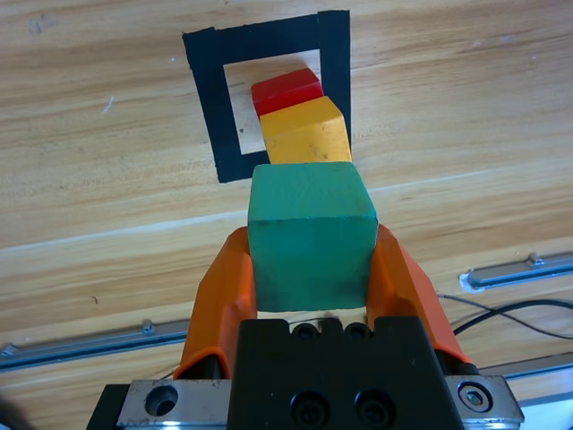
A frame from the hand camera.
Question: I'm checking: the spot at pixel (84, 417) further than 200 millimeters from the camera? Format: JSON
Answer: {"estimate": true}

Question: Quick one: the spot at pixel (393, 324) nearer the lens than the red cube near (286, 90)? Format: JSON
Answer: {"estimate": true}

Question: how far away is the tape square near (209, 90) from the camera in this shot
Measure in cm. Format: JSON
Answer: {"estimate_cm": 23.0}

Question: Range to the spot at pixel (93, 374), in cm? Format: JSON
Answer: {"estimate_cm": 37.9}

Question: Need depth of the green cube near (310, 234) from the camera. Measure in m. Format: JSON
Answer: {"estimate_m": 0.109}

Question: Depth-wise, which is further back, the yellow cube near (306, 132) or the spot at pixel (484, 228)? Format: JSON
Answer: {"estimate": "spot at pixel (484, 228)"}

